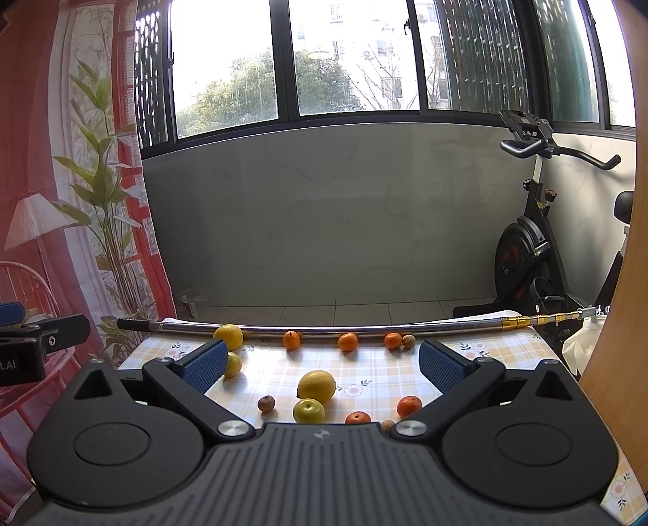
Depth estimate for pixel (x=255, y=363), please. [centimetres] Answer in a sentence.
The z-distance from the camera to pixel (x=255, y=363) is 55.4 cm.
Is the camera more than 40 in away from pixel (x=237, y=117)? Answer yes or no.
yes
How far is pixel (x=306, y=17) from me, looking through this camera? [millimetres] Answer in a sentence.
Pixel (x=306, y=17) is at a depth of 1219 mm.
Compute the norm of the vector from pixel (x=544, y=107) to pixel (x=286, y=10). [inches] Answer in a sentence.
distance from pixel (x=544, y=107) to pixel (x=286, y=10) is roughly 60.5 in
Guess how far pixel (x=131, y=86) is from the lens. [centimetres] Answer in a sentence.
In this image, the depth of pixel (x=131, y=86) is roughly 78.3 cm.
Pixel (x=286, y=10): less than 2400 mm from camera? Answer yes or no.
yes
